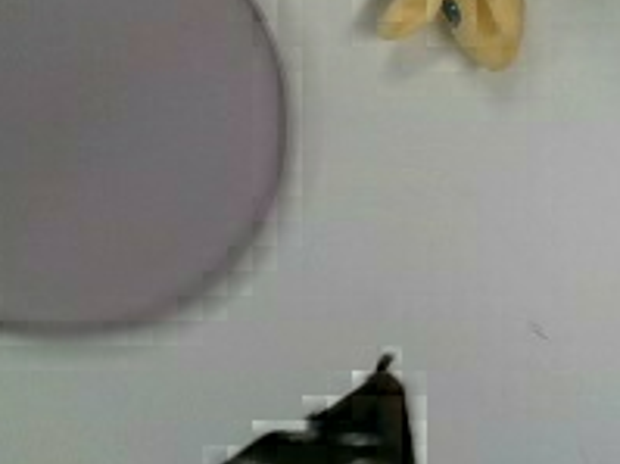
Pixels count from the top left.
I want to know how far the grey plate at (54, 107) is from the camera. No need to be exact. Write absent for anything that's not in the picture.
47 centimeters.
